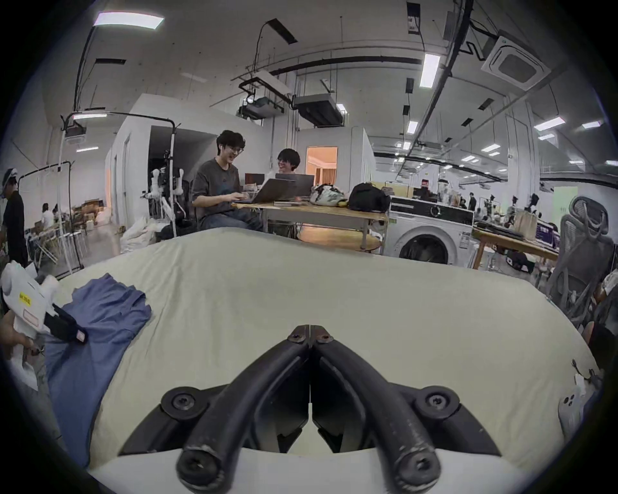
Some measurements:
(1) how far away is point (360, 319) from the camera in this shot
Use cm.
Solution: Around 37.4 cm.
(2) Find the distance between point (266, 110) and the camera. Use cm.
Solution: Looks like 451.6 cm.
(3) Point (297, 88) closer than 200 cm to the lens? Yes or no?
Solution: No
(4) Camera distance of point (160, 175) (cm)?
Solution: The camera is 200.0 cm from point (160, 175).
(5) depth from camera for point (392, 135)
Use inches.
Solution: Maybe 247.2 in.
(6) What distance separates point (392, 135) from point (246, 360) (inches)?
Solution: It comes to 338.1 in.
